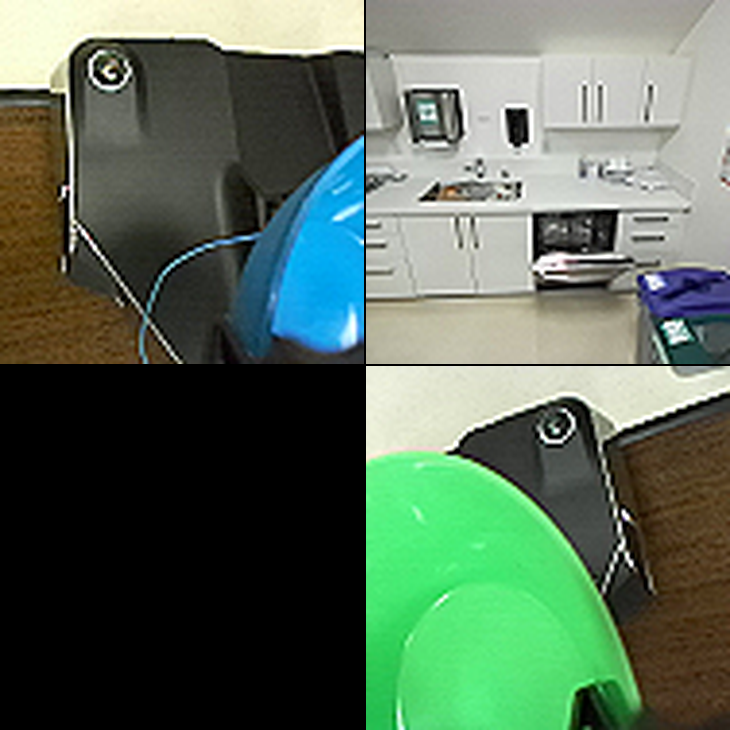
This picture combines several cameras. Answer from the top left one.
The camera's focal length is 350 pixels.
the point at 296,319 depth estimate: 178 millimetres.
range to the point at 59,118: 468 millimetres.
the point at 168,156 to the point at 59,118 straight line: 156 millimetres.
